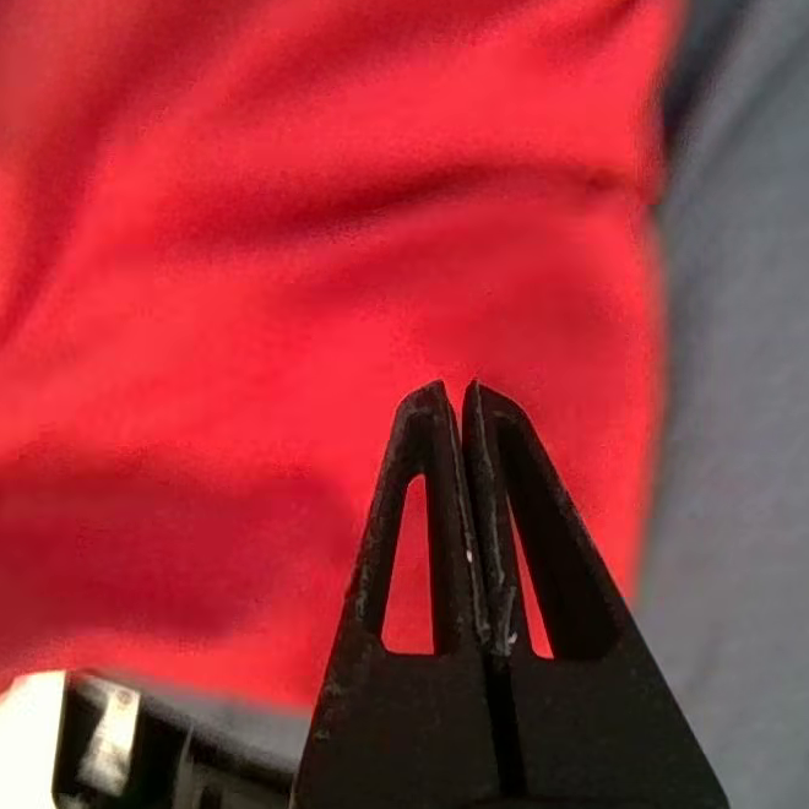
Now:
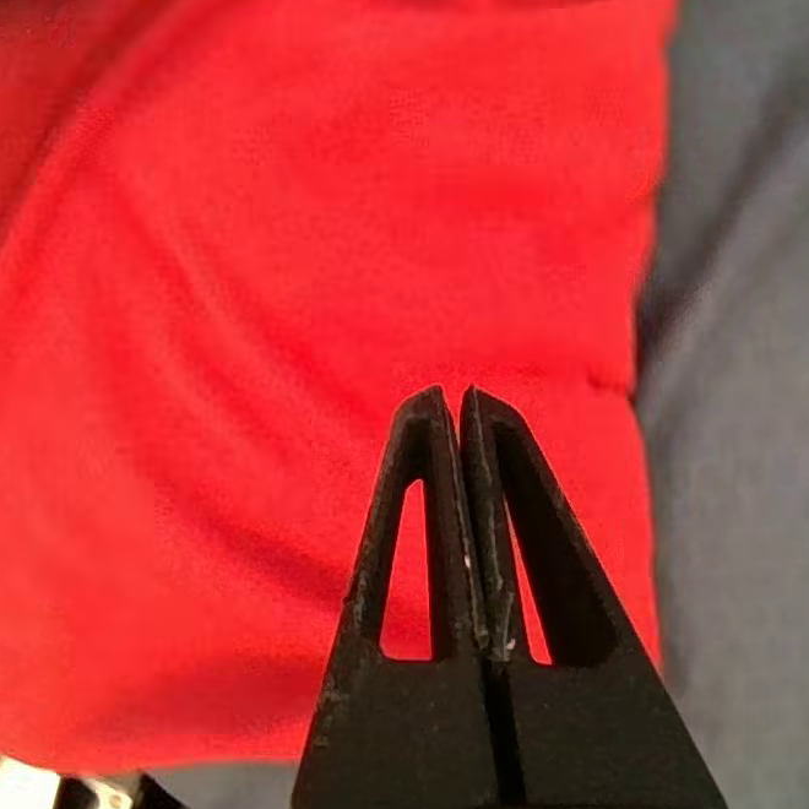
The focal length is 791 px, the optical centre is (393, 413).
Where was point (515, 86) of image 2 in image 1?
out of view
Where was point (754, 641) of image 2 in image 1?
[787, 502]
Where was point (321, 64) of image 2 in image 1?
out of view
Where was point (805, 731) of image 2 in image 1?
out of view
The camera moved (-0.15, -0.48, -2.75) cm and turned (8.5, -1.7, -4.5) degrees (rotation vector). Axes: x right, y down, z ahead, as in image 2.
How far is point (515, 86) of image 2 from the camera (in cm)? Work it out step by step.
Same point in image 1: out of view, so can't triangulate
Estimated depth ≈ 14.3 cm
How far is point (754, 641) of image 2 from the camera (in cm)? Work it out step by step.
Same point in image 1: (787, 502)
Lens distortion: small
Without the rotation = (787, 502) rotated by (-8.5, 1.7, 4.5) degrees = (816, 660)
Disparity in x = 816 − 754 = 62 px
Pixels from centre = 816 − 393 = 423 px
Depth = (focal length × move right − pixels from centre × move ahead) / disparity = (791 × (-0.15) − 423 × (-2.75)) / 62 = (-118.65 − (-1163.25)) / 62 = 1044.6 / 62 = 16.8 cm
